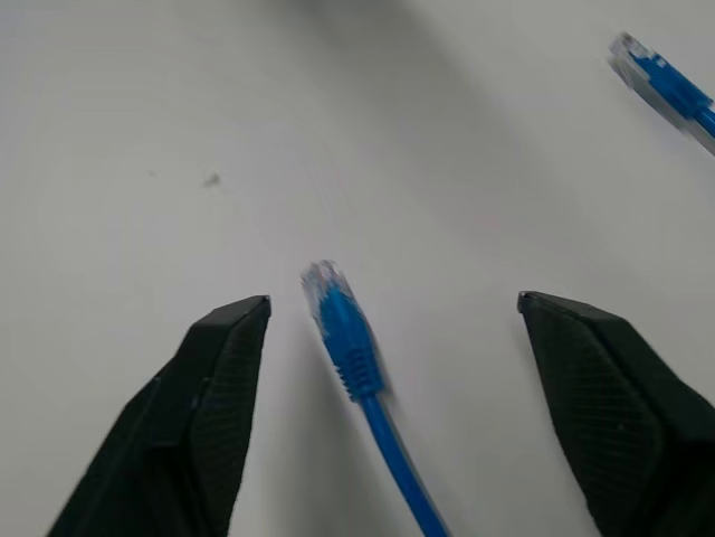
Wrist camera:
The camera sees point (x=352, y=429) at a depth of 4.4 inches.
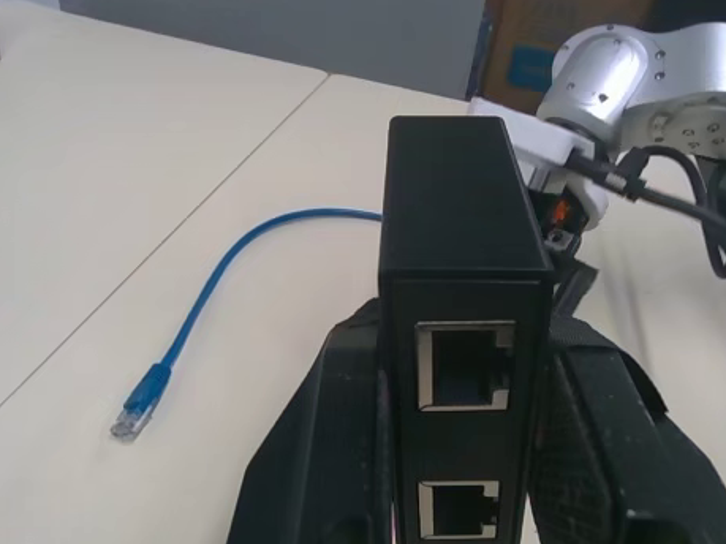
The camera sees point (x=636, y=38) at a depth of 12.5 inches.
